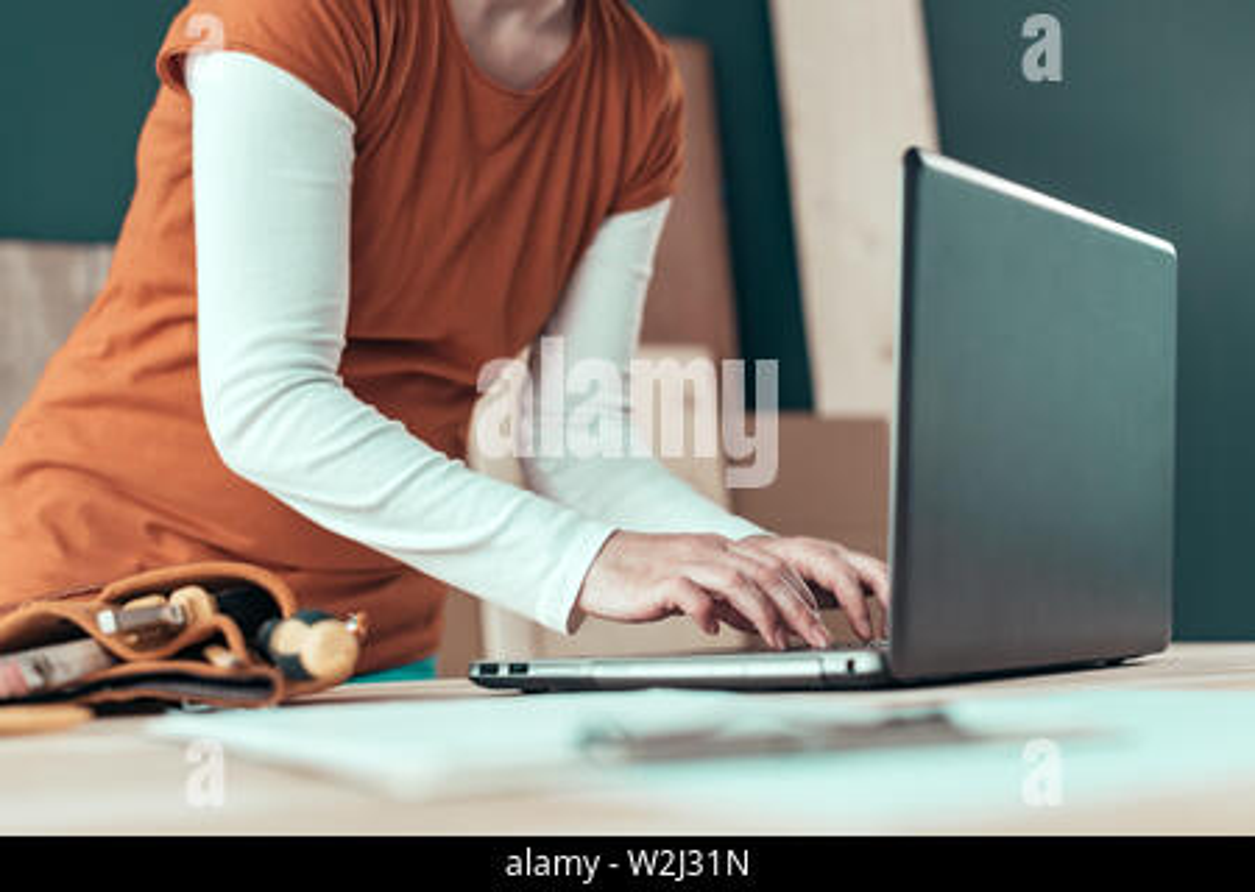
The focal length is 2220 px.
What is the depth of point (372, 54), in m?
1.401
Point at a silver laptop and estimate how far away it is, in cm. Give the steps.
Position in the image: (997, 458)
Edge pixels: (840, 687), (1147, 235)
Apparent span = √((1147 − 840)² + (687 − 235)²) = 546 px
Physical span ≈ 29.0 cm
Depth = focal length × physical span / apparent span = 2220 × 29.0 / 546 = 117.9 cm
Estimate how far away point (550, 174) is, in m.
1.634
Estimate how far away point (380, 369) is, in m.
1.549
